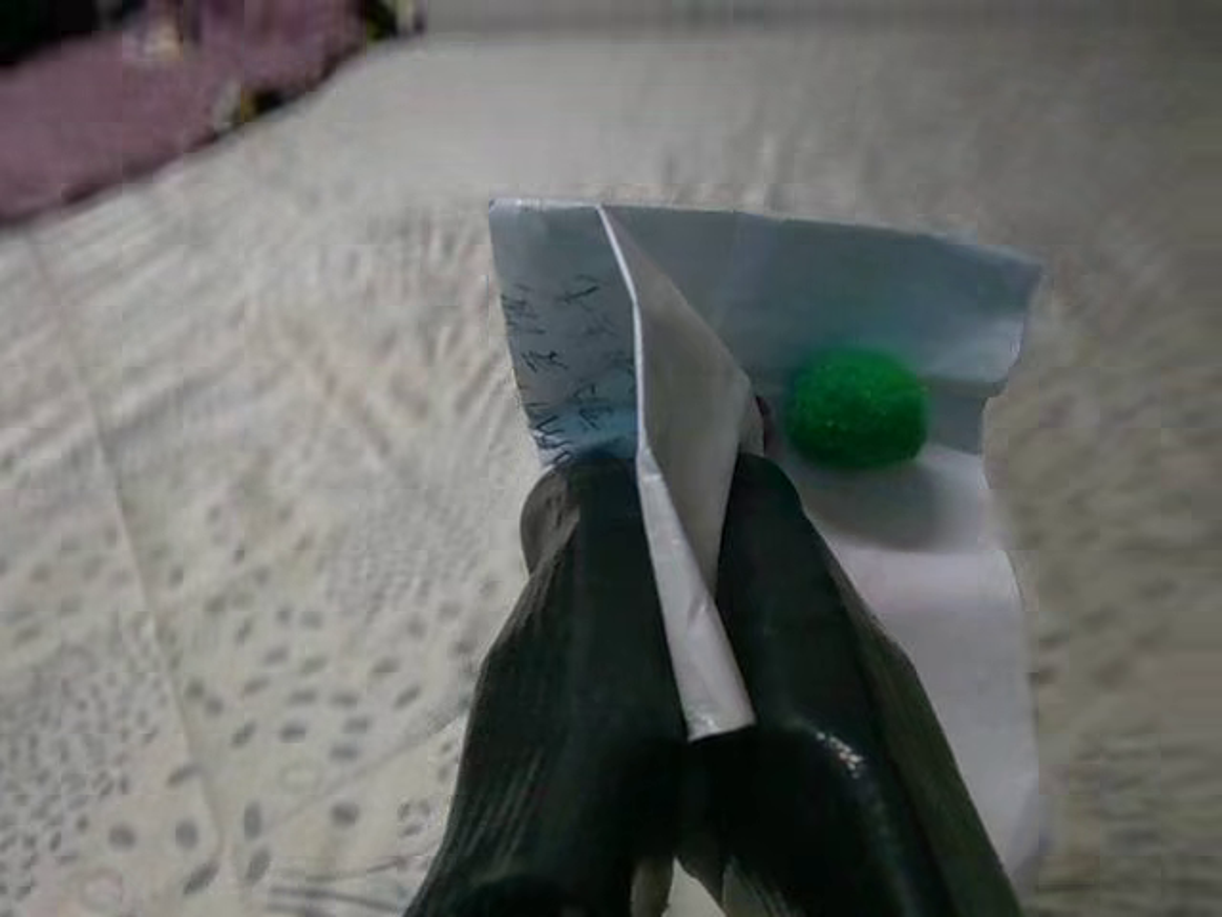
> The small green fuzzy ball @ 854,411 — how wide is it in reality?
2.0 cm
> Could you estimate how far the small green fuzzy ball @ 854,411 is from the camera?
10.9 cm
